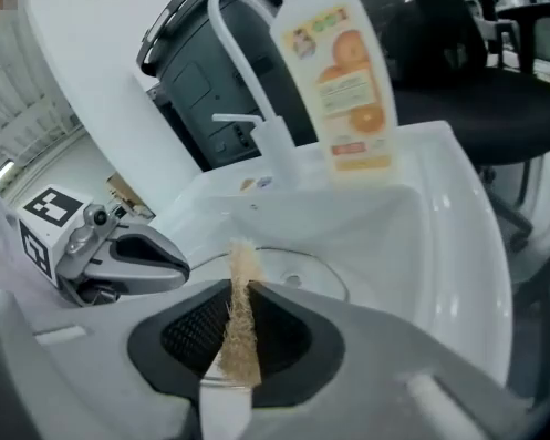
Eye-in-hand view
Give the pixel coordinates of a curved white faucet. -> (241, 65)
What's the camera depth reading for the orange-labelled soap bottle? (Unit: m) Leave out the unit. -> 0.129
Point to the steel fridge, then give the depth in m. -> not in frame
